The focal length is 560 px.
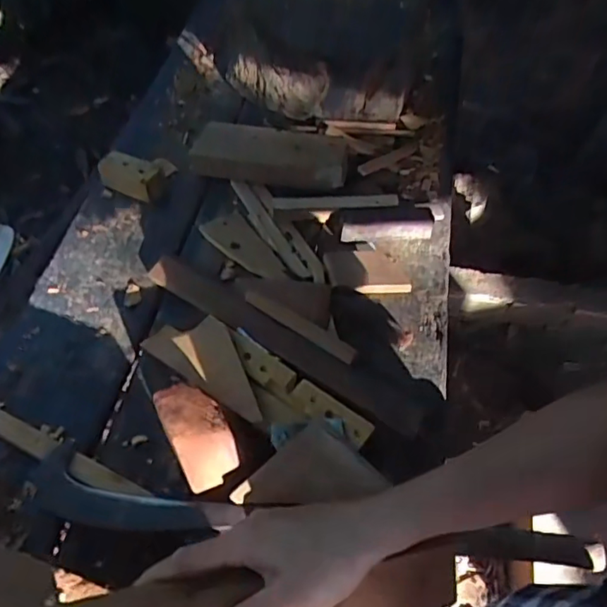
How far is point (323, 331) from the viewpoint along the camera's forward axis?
82.5 centimetres

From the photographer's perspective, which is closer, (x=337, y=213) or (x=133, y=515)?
(x=133, y=515)

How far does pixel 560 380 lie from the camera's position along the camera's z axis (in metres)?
1.517

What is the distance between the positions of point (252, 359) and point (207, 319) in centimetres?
9.5

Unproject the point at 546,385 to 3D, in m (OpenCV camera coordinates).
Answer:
(0.659, 0.221, 1.513)

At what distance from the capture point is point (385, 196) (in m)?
0.977

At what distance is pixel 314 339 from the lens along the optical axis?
0.818 m

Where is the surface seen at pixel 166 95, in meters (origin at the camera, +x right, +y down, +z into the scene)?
(-0.287, -0.437, 1.174)

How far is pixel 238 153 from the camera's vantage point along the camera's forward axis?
101.9 cm

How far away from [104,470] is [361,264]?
0.488m

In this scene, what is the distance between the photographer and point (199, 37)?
135.2 centimetres

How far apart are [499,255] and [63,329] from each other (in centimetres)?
121.6

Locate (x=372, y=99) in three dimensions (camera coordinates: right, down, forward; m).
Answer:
(0.132, -0.392, 1.071)

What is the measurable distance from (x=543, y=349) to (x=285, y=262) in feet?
3.029

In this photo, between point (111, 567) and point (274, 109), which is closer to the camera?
point (111, 567)

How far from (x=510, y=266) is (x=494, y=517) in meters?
1.380

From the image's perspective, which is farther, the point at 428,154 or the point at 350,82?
the point at 350,82

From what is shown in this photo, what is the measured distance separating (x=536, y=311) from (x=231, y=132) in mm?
957

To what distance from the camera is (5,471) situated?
0.698 meters

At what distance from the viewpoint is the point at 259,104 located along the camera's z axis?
1.190m

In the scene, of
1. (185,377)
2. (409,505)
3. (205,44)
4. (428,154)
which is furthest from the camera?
(205,44)

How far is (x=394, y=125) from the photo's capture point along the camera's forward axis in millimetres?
1138

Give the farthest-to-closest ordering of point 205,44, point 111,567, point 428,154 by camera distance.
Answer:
1. point 205,44
2. point 428,154
3. point 111,567
